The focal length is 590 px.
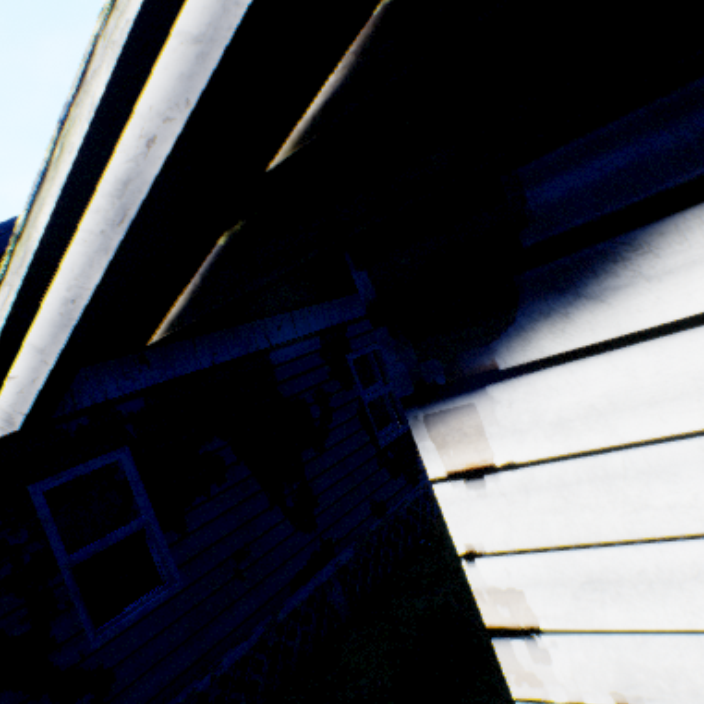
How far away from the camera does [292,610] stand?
24.2 feet

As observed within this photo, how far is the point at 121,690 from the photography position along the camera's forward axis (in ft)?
18.2

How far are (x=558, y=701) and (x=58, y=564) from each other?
16.8 feet

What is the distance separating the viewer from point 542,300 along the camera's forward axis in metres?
1.39

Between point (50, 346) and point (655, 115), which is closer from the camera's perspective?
point (655, 115)

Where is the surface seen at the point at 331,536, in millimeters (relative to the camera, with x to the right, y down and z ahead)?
(-269, 2531, 8089)

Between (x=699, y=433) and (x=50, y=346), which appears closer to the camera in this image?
(x=699, y=433)

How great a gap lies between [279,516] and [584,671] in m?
6.29

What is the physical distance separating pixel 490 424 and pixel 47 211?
1.19 metres

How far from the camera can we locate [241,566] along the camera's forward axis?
6891 millimetres

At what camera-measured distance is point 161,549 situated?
626 centimetres

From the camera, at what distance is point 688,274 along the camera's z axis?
120cm

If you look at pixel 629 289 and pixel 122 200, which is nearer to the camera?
pixel 629 289

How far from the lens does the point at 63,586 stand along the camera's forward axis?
5.44 m

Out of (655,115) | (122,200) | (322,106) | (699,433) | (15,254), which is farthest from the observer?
(322,106)

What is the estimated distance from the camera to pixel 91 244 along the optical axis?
1.46 metres

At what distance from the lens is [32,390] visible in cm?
179

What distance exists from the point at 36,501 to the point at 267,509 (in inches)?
107

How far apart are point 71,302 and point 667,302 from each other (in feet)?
4.73

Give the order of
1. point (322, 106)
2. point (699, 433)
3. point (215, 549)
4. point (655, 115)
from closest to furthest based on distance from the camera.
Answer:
1. point (655, 115)
2. point (699, 433)
3. point (322, 106)
4. point (215, 549)

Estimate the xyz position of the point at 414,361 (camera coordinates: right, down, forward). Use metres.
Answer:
(0.18, 0.03, 1.63)

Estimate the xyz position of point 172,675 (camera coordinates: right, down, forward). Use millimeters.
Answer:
(-1776, 3222, 5951)

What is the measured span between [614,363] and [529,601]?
720 millimetres
